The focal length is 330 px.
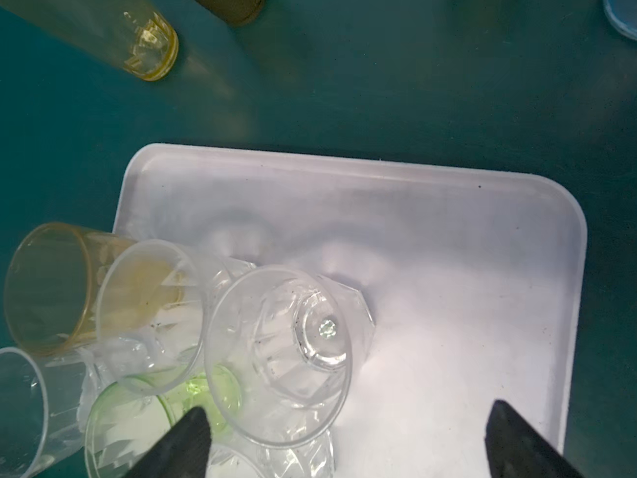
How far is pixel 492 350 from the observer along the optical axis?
20.9cm

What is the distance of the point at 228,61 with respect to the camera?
1.050 feet

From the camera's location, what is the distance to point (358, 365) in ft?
0.766

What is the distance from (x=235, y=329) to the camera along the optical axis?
0.188 meters

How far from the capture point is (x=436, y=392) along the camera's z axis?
22.0cm

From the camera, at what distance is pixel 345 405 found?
9.55 inches

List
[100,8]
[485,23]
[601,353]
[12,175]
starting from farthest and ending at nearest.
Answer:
[12,175] → [100,8] → [485,23] → [601,353]

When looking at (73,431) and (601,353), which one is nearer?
(601,353)

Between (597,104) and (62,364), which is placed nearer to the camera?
(597,104)

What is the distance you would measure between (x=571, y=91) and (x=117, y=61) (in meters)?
0.379

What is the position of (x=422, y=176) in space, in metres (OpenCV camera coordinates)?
(0.077, -0.043, 0.236)

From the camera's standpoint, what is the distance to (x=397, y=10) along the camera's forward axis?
26.0 cm

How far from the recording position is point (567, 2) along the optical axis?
0.701 feet

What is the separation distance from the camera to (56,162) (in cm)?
39.9

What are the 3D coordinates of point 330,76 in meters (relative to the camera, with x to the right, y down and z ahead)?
(0.011, -0.128, 0.276)

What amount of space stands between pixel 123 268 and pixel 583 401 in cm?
29.7

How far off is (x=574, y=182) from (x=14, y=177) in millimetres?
582

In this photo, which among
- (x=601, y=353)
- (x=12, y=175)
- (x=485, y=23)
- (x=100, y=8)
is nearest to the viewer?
(x=601, y=353)

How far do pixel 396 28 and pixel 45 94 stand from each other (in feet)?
1.396

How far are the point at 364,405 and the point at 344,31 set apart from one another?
0.279 m

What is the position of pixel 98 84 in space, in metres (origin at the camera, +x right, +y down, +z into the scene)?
(-0.245, -0.163, 0.386)

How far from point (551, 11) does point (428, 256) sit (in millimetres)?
180

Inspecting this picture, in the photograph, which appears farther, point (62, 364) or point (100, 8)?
point (100, 8)
